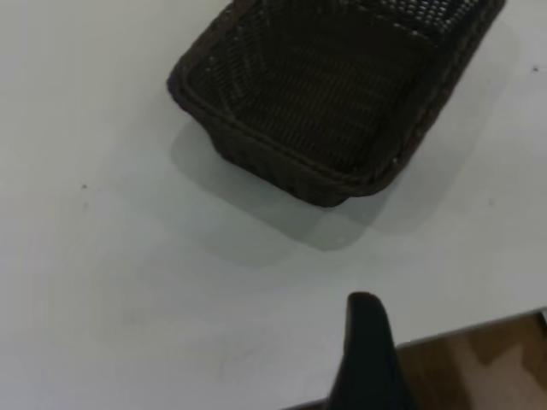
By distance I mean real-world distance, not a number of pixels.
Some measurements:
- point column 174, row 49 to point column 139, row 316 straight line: 11.5 inches
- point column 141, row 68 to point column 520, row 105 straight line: 15.5 inches
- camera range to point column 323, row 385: 16.1 inches
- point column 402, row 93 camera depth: 21.0 inches
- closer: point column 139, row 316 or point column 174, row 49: Point column 139, row 316
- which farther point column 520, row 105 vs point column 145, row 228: Point column 520, row 105
